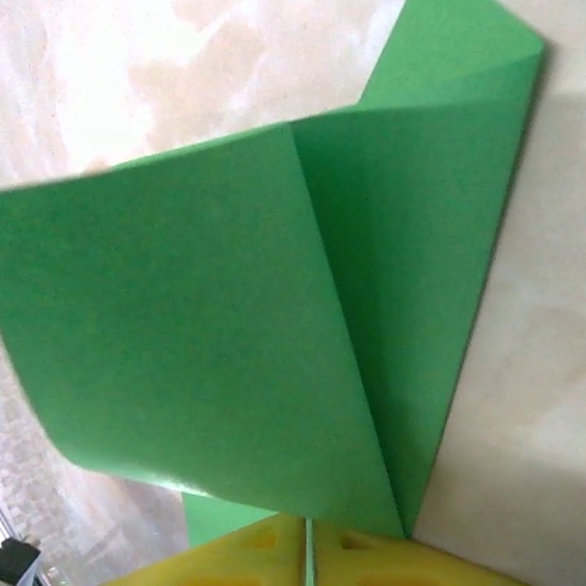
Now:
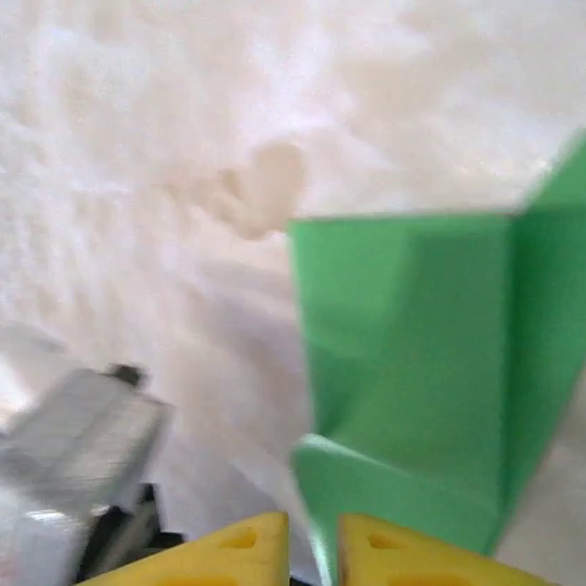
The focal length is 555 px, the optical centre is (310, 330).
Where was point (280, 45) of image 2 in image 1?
[81, 51]
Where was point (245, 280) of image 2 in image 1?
hidden
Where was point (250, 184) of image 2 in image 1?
hidden
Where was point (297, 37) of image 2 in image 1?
[92, 40]
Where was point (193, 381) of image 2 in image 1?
hidden
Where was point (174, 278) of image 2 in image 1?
hidden
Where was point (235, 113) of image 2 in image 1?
[61, 130]
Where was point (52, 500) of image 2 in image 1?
out of view
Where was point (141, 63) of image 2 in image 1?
out of view
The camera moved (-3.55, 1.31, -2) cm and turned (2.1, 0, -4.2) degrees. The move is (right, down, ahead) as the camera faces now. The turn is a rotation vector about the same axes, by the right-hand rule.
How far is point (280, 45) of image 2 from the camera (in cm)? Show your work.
In image 1: (81, 51)
Lens distortion: small
With the camera's turn undone = (81, 51) rotated by (-2.1, 0, 4.2) degrees = (105, 60)
Parallax in x = 105 - 280 = -175 px
Pixels from centre = 105 - 310 = -205 px
Depth = (focal length * move right - pixels from centre * move ahead) / parallax = (555 * (-3.55) - (-205) * (-2)) / (-175) = (-1970.25 - 410) / (-175) = -2380.25 / (-175) = 13.6 cm
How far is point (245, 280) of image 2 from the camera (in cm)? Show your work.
In image 1: hidden, so can't triangulate
Depth ≈ 16.9 cm
